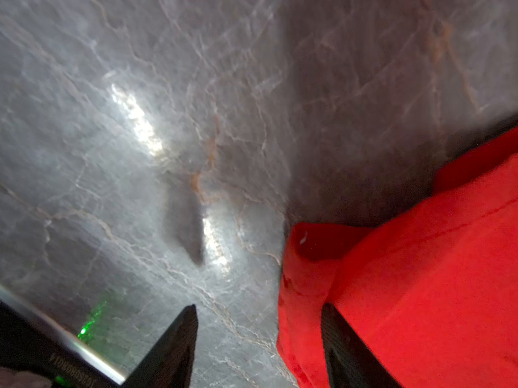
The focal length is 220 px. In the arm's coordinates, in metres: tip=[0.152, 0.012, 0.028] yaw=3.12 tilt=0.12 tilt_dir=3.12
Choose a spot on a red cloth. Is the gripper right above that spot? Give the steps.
Red cloth: at (450, 287)
Spot straight below the gripper: (251, 274)
Offset right in the picture ≈ 0.104 m
Offset up in the picture ≈ -0.006 m
Picture right, in the arm's axes = (cos(yaw), sin(yaw)) = (cos(3.12), sin(3.12)) = (-1.000, 0.022)
Picture up, in the arm's axes = (-sin(yaw), cos(yaw)) = (-0.022, -1.000)
Move = offset right * picture right + offset up * picture up = 0.104 * (-1.000, 0.022) + (-0.006) * (-0.022, -1.000) = (-0.104, 0.008) m
New position = tip + move = (0.152, 0.012) + (-0.104, 0.008) = (0.048, 0.020) m
Length of the move = sqrt((-0.104)^2 + 0.008^2) = 0.104 m
Lined up (within 0.02 m)? 0.104 >= 0.02, so no
